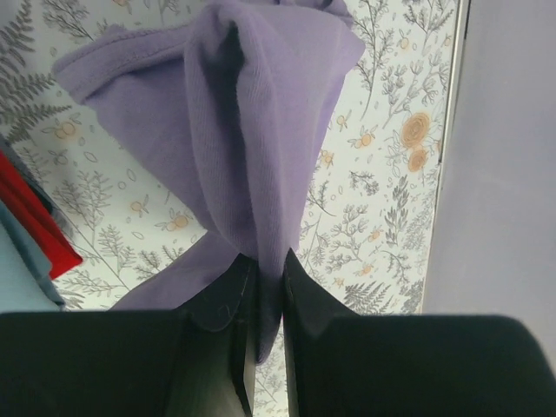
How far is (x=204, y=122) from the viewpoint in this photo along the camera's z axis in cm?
12.0

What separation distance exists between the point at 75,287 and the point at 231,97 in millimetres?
263

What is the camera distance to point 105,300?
0.320 metres

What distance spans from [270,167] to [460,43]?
0.322m

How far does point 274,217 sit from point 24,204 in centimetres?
18.3

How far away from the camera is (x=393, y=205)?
42.0cm

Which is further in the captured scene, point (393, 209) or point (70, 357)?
point (393, 209)

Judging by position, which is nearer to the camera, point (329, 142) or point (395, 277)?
point (329, 142)

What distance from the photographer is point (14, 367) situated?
0.099 feet

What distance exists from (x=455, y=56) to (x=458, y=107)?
0.197 feet

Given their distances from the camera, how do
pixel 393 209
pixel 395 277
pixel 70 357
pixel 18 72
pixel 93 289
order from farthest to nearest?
pixel 395 277 → pixel 393 209 → pixel 93 289 → pixel 18 72 → pixel 70 357

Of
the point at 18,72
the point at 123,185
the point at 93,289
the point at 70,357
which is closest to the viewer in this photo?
the point at 70,357

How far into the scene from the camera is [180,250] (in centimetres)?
32.6

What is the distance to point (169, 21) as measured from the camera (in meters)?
0.230

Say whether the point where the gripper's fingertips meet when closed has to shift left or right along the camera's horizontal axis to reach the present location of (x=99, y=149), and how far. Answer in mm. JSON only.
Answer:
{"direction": "left", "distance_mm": 127}

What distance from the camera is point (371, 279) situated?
480mm

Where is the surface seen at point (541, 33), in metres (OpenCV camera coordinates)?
(0.227, -0.150, 0.283)

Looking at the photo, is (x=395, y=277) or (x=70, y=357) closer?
(x=70, y=357)

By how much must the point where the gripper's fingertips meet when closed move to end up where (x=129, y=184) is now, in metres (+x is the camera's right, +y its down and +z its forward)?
(-0.114, -0.040, 0.125)

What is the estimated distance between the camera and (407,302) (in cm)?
55.7

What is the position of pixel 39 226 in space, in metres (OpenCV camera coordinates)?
(-0.150, 0.009, 0.218)

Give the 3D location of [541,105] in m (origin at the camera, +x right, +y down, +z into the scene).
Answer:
(0.245, -0.096, 0.305)

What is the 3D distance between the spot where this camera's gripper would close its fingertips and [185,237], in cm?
19.0

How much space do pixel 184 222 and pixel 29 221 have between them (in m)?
0.125

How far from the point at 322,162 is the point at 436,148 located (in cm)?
15.5

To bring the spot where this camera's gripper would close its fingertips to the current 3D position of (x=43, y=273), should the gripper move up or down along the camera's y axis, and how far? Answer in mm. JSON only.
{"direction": "down", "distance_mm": 19}

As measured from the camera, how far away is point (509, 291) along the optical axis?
0.423 m
